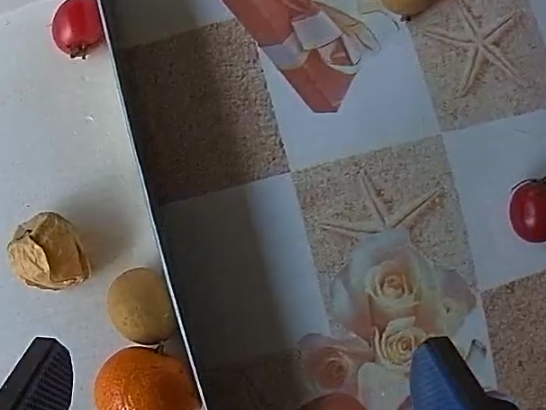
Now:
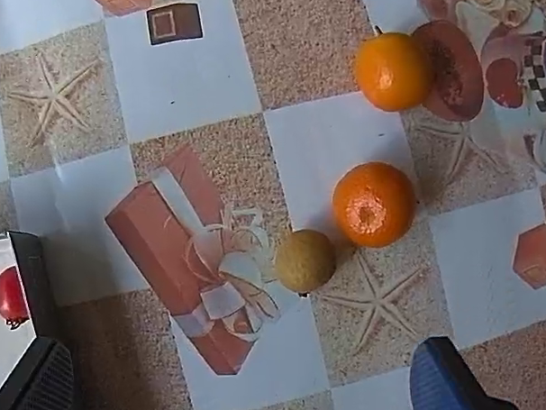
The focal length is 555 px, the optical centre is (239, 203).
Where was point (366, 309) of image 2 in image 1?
[468, 48]
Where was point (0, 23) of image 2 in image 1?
out of view
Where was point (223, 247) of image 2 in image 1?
out of view
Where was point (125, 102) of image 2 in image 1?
out of view
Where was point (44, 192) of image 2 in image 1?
out of view
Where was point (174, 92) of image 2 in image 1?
out of view
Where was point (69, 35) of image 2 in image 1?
out of view
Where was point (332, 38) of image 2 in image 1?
out of view
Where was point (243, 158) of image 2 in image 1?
out of view
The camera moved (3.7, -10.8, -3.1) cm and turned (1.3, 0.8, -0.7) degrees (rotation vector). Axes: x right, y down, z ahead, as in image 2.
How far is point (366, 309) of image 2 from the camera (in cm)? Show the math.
In image 1: (468, 48)
Lens distortion: too large to triangulate
Depth by eye ≈ 24.9 cm
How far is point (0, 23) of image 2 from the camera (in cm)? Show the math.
In image 1: out of view, so can't triangulate
Depth by eye ≈ 26.2 cm
